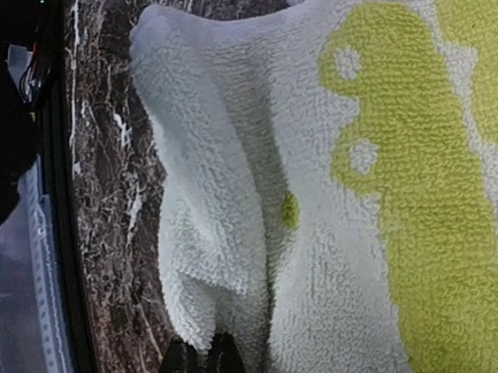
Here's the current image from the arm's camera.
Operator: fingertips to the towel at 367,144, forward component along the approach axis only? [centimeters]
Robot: 0.9cm
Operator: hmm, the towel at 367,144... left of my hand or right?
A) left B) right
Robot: B
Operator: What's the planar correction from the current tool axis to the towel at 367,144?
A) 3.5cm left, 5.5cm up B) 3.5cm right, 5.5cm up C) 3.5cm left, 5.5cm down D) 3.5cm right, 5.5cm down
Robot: B
